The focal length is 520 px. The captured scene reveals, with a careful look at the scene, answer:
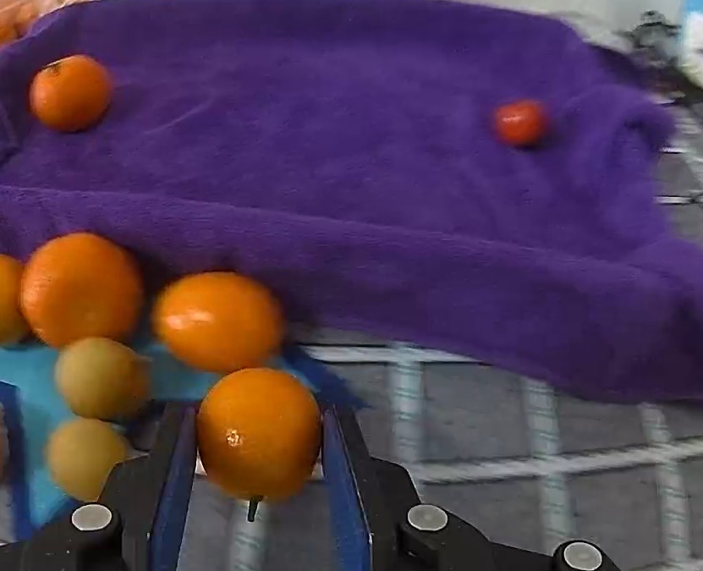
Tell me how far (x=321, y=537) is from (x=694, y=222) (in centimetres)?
20.8

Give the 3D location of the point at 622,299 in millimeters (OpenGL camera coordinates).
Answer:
(80, -4, -139)

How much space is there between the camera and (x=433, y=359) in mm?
163

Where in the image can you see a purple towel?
(334, 168)

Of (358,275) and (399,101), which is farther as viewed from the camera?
(399,101)

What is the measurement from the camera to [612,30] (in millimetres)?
347

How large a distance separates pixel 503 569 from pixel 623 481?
8.7cm

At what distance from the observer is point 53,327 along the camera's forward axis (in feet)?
0.46

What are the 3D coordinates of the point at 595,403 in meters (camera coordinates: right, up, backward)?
(0.080, -0.037, -0.153)

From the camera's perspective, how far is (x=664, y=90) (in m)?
0.30

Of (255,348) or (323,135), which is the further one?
(323,135)

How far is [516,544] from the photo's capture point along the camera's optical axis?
0.12m

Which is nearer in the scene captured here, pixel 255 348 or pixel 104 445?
pixel 104 445

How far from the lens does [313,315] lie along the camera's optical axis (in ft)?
0.54

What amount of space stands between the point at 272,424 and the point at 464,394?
73mm

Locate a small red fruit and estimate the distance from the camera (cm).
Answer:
(520, 123), 21.8 cm

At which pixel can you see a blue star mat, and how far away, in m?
(34, 388), 0.148 m

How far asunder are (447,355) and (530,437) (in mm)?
38

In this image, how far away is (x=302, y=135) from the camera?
0.747 feet

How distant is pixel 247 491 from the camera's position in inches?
4.06
